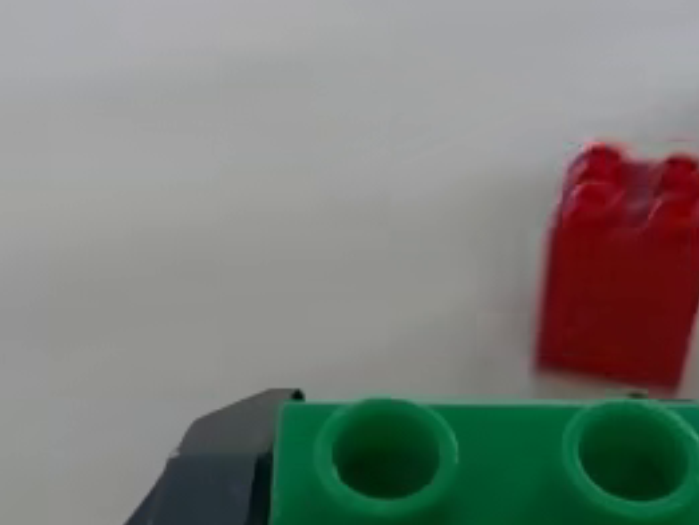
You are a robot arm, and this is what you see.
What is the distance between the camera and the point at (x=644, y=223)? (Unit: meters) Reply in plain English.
I'd say 0.210 m.
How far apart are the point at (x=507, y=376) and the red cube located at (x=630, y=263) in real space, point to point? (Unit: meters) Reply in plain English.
~0.038 m
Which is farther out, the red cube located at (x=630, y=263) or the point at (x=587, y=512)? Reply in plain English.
The red cube located at (x=630, y=263) is further away.
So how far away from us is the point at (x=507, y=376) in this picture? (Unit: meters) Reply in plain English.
Roughly 0.231 m from the viewpoint.
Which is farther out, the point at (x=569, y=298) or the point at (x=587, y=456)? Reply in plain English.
The point at (x=569, y=298) is further.
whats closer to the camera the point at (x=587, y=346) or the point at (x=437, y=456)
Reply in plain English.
That's the point at (x=437, y=456).
